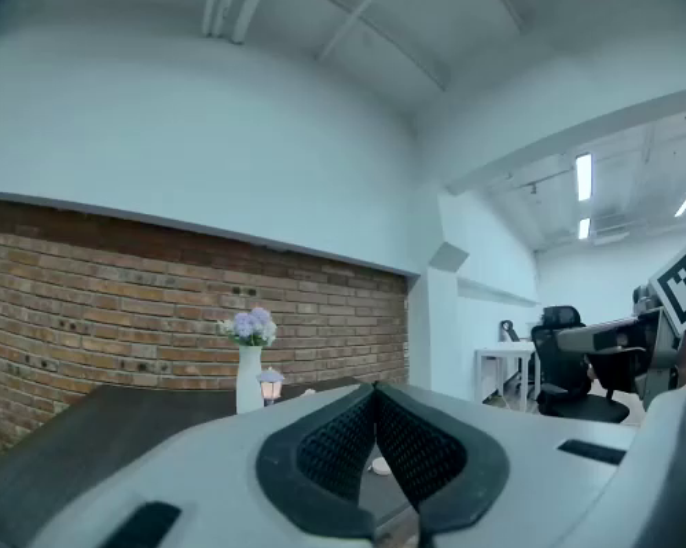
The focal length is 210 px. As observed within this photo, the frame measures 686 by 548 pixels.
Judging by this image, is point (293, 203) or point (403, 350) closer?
point (293, 203)

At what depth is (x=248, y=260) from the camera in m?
0.952

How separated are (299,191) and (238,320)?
2.336ft

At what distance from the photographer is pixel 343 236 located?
109.9 centimetres

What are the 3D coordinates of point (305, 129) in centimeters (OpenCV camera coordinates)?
(-23.4, -85.8, 110.1)

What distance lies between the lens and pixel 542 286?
3811 mm

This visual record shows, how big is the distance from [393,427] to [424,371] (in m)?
1.381

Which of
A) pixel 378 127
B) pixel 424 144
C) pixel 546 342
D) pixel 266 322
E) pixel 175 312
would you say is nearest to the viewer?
pixel 266 322

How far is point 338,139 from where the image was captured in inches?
48.23

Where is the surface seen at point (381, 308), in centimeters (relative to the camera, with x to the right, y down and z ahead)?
(24.9, 22.4, 131.7)

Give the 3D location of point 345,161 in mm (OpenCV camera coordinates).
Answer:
(8, -706, 1215)

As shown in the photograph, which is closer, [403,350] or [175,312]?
[175,312]

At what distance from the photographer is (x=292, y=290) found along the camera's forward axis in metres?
1.038

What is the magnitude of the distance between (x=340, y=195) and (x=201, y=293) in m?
0.856

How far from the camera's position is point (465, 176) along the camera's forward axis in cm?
131.0

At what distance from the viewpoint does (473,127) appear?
4.089 feet

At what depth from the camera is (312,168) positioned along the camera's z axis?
107.7cm

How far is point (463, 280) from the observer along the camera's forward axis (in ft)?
5.675

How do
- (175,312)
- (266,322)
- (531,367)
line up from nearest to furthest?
(266,322)
(175,312)
(531,367)

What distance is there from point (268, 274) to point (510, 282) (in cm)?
327.0

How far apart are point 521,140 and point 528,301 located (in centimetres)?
366.4

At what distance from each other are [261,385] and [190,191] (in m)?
0.796
